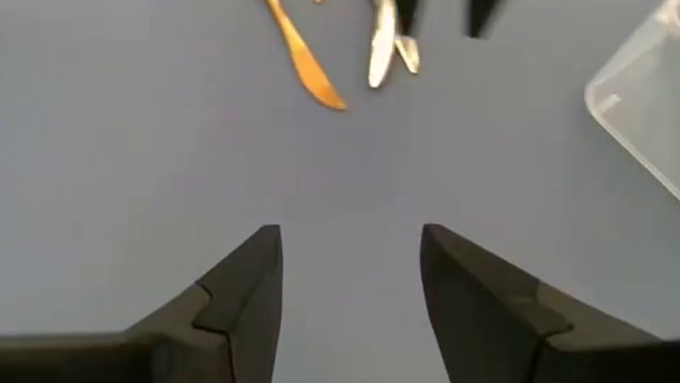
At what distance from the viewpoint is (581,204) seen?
11.09 inches

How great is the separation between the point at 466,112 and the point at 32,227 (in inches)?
10.37

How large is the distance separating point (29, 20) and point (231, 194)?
0.182m

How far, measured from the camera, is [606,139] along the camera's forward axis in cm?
30.0

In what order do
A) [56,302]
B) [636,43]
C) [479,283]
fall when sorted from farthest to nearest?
[636,43], [56,302], [479,283]

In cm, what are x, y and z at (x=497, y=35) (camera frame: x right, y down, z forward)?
(10.9, -10.9, 31.9)

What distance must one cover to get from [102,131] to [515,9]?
0.292 metres

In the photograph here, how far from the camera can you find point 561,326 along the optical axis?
6.4 centimetres

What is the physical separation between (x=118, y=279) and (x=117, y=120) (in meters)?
0.095

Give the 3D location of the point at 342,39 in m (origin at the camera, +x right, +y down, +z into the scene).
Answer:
(0.001, -0.102, 0.300)

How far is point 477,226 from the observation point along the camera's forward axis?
267 millimetres

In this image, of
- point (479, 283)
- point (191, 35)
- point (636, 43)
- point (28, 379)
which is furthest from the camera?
point (191, 35)

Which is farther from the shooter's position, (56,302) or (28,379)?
(56,302)

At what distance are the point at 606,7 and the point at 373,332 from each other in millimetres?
293

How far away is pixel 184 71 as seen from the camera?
27.6 centimetres

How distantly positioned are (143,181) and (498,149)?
0.213 m

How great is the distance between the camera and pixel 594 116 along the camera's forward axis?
0.992 ft

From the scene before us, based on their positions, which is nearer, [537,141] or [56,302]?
[56,302]

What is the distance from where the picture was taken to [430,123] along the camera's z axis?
0.942ft

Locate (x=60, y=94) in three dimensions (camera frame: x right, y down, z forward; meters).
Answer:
(-0.170, -0.059, 0.259)

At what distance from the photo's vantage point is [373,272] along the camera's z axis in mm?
249

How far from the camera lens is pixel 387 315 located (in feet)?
0.795

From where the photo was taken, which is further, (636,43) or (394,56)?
(394,56)
